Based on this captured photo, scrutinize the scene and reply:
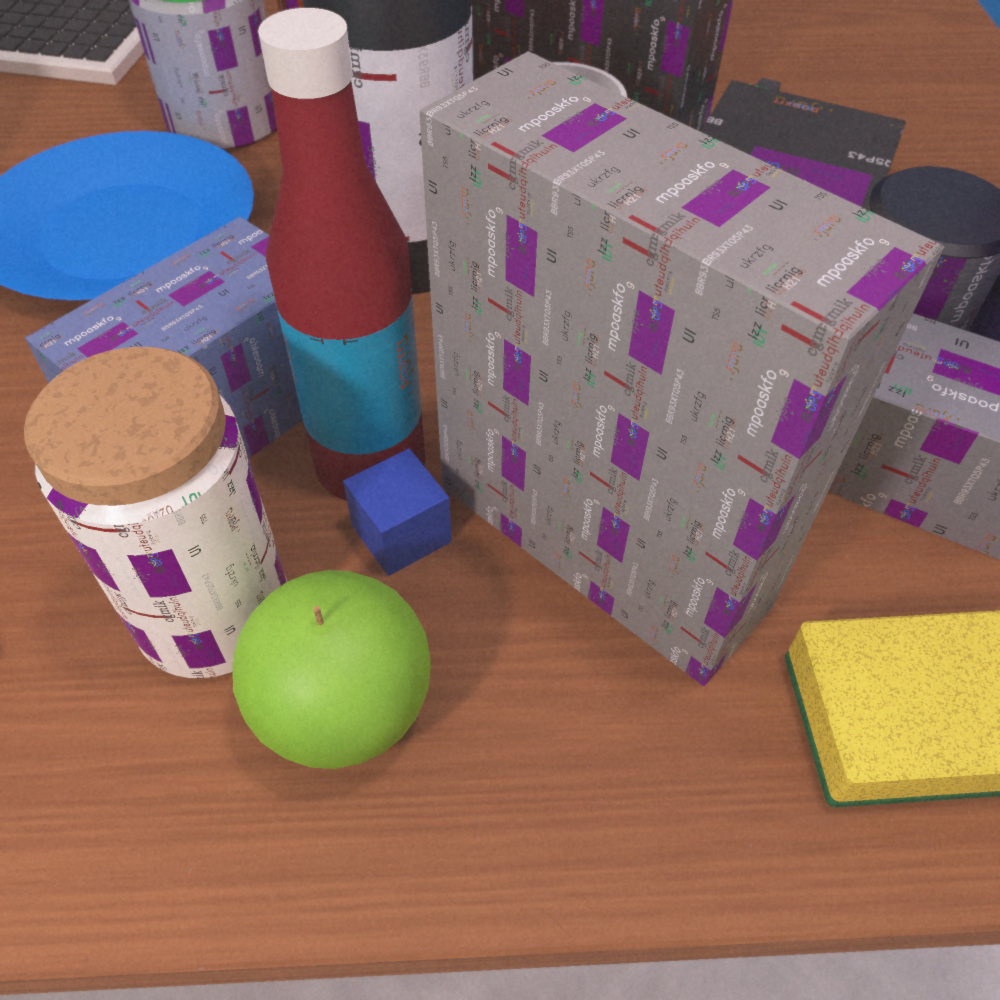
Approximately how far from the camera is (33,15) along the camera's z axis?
76.5 centimetres

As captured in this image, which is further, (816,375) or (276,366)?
(276,366)

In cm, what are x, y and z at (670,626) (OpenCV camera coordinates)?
(7.6, 5.6, 41.0)

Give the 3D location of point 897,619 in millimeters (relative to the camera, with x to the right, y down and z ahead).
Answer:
(176, 53, 409)

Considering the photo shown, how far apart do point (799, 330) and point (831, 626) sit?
18.7 cm

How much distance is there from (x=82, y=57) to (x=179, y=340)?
1.447 feet

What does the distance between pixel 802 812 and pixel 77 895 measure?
29.5 centimetres

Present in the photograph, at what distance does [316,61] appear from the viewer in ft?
1.028

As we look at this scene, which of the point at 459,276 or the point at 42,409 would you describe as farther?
the point at 459,276

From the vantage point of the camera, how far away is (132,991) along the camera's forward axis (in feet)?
3.899

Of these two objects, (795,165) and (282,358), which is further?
(795,165)

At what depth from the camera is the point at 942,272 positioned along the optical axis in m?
0.453

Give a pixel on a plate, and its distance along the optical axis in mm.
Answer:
(112, 209), 628 mm

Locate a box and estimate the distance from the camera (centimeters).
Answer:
(648, 347), 31.1 centimeters

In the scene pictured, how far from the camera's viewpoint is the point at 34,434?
32.0 centimetres

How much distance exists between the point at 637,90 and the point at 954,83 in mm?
302

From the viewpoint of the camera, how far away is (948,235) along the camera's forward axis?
44.9 cm

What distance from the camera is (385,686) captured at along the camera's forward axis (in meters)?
0.354

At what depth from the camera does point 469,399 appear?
0.415 metres
